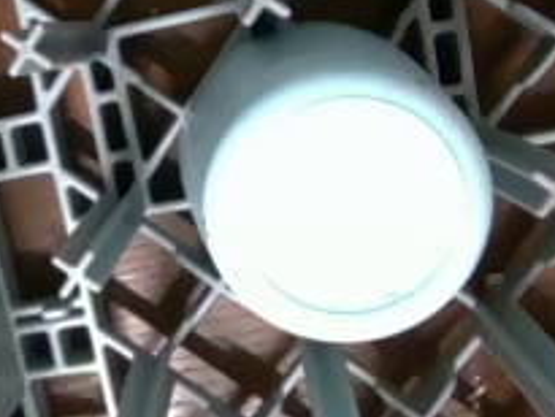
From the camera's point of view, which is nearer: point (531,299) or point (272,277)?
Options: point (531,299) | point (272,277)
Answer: point (272,277)
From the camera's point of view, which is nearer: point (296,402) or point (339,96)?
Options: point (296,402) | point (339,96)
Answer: point (339,96)
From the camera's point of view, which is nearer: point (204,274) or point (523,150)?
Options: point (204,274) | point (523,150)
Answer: point (523,150)
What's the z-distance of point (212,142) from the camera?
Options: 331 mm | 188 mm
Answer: 188 mm
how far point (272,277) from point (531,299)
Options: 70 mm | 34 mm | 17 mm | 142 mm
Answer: 142 mm
